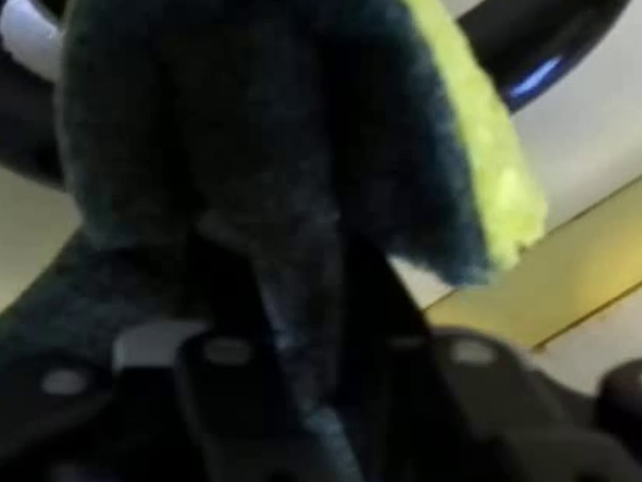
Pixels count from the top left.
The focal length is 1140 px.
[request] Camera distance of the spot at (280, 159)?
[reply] approx. 14.9 centimetres
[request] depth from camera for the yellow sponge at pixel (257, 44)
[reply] approx. 14.7 centimetres
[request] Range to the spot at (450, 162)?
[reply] approx. 14.4 centimetres
